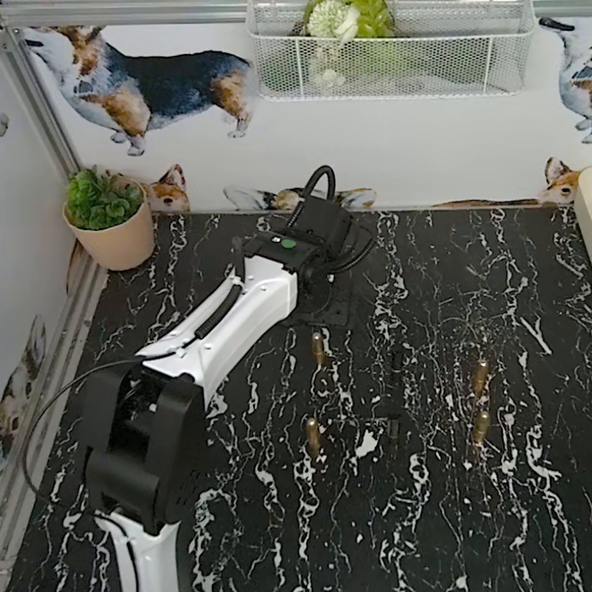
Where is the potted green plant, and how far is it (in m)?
(108, 211), 1.050 m
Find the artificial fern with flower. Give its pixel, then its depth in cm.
(358, 7), 83.1 cm
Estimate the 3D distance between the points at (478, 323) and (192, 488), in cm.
64.0
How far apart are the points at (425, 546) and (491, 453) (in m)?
0.166
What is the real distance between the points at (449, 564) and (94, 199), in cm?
77.6
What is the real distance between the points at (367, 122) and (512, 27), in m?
0.292
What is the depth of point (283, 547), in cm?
84.1
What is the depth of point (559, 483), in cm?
90.1
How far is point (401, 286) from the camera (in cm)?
112.3
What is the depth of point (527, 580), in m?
0.818
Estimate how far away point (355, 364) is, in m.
1.024
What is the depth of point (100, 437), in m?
0.509
